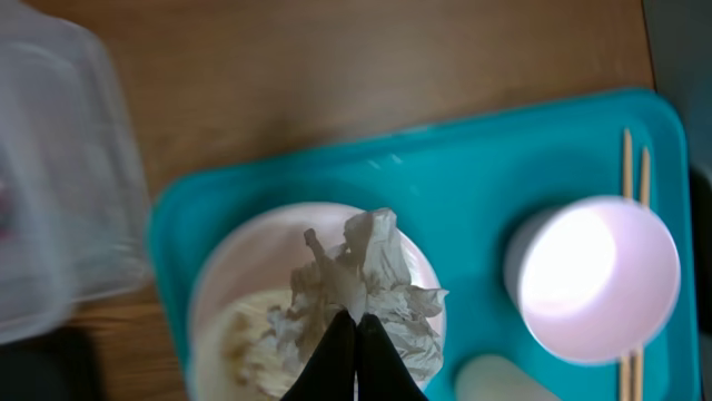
farther one between the spot at x=569, y=365 and the spot at x=165, y=269:
spot at x=569, y=365
camera proximity the spot at x=140, y=196 vs the spot at x=613, y=385:
spot at x=140, y=196
the spot at x=591, y=71 depth (inches):
11
distance camera to the spot at x=551, y=124 (inches):
11
